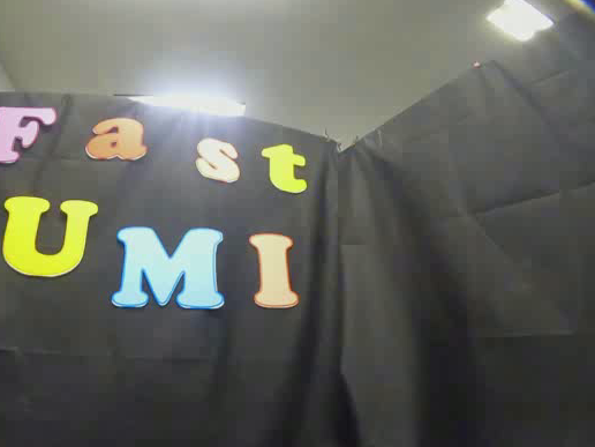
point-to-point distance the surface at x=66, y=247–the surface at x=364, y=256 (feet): 3.5
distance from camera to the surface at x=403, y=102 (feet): 11.0
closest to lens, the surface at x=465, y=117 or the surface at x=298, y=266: surface at x=465, y=117
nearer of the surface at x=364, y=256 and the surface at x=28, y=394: surface at x=28, y=394
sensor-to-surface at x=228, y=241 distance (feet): 4.6
